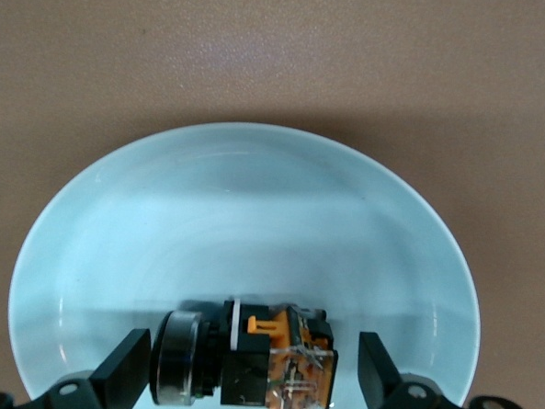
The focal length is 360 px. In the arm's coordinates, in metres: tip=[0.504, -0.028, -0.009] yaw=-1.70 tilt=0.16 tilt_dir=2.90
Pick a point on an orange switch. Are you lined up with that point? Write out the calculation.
Orange switch: at (251, 365)
Where the gripper would land: (258, 340)
Offset right in the image ≈ 0.000 m
Offset up in the image ≈ 0.014 m (measured in the arm's xy plane; from this camera angle, the point appears below the landing spot)
Image right, in the arm's axes = (cos(yaw), sin(yaw)) = (cos(-1.70), sin(-1.70)) = (-0.129, -0.992)
Image up, in the arm's axes = (-sin(yaw), cos(yaw)) = (0.992, -0.129)
Move = offset right × image right + offset up × image up = 0.000 × (-0.129, -0.992) + 0.014 × (0.992, -0.129) = (0.014, -0.002) m
Goal = tip + move = (0.504, -0.028) + (0.014, -0.002) = (0.518, -0.030) m
Distance to move = √(0.014² + (-0.002)²) = 0.014 m
Lined up (within 0.02 m)? 0.014 < 0.02, so yes
